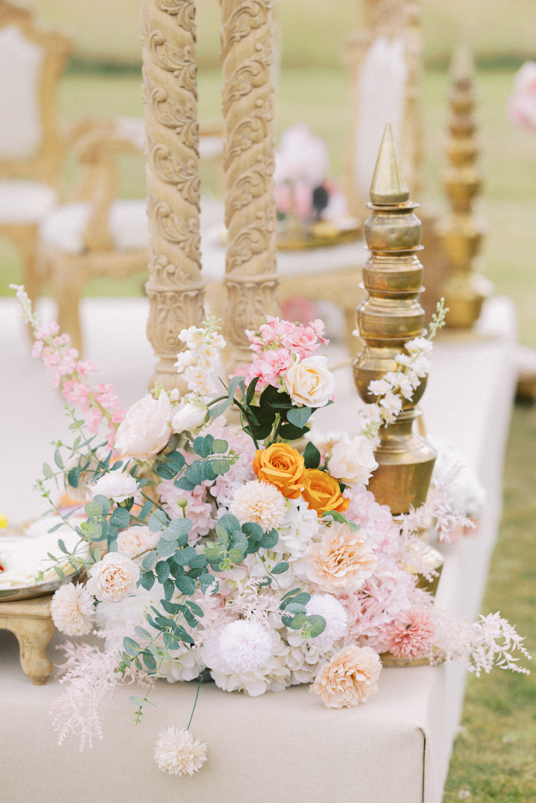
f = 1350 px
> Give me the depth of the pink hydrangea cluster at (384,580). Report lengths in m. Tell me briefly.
That's 1.56 m.
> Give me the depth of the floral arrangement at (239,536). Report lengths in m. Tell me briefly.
That's 1.49 m.
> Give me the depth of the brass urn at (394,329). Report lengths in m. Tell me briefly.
That's 1.62 m.
